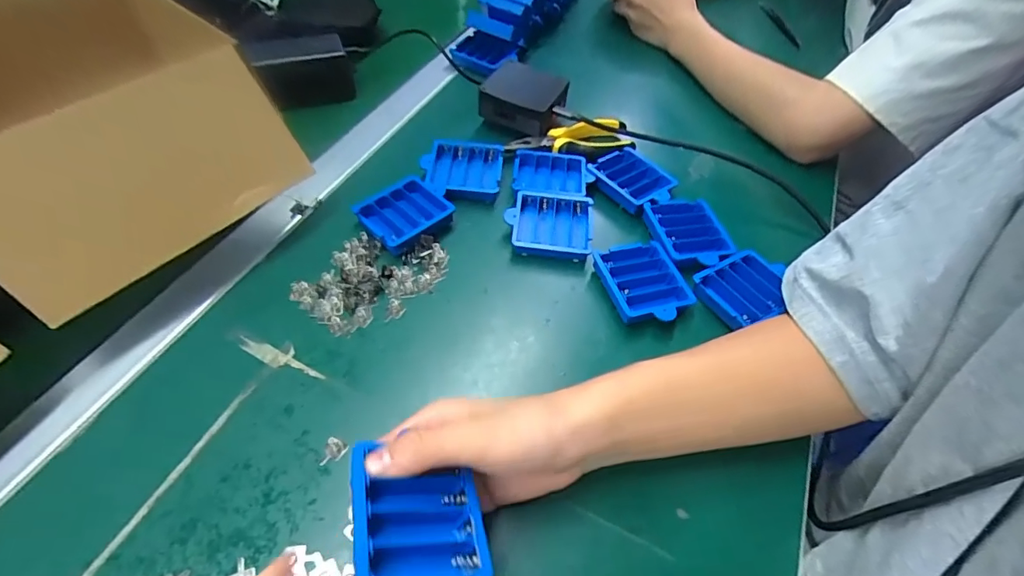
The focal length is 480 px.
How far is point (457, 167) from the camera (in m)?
0.46
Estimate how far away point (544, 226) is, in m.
0.43
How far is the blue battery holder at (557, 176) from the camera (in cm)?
48.0
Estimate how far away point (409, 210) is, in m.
0.43
